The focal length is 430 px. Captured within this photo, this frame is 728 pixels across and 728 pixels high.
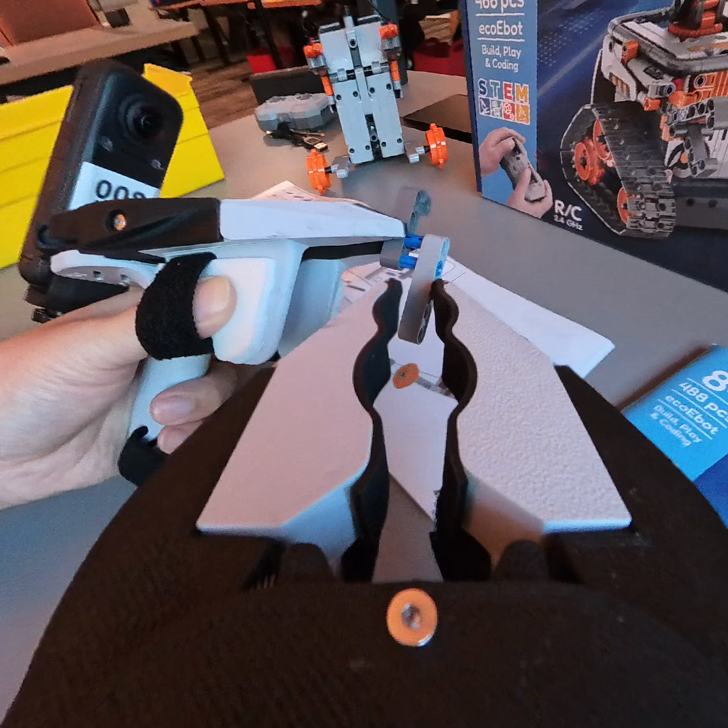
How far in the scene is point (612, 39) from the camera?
0.578ft

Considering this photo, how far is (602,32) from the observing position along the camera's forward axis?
178mm

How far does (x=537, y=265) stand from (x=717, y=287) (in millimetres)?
97

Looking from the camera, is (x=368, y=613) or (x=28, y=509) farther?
(x=28, y=509)

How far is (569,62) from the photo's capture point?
20.1 cm

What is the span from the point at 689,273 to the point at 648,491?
21.4 cm

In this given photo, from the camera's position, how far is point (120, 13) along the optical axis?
1847 mm

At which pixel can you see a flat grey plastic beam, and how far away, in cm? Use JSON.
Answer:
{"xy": [420, 294], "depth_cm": 14.2}

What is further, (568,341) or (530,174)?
(530,174)

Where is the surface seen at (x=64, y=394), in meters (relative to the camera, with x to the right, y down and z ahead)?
(-0.104, 0.009, 0.172)

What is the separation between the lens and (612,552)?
5.9 centimetres

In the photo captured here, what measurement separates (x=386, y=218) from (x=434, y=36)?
4151 millimetres

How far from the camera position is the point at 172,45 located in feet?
4.920

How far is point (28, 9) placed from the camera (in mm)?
2069

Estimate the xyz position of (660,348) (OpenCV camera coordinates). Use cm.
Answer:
(14.6, -0.8, 19.2)

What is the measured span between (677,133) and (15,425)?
29.8 cm

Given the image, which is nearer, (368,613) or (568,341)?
(368,613)

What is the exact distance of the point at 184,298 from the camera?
0.517ft
